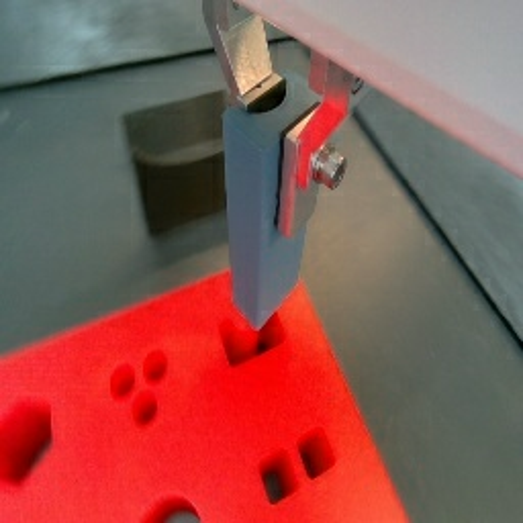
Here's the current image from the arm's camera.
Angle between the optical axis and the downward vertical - 37 degrees
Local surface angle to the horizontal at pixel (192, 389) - 1 degree
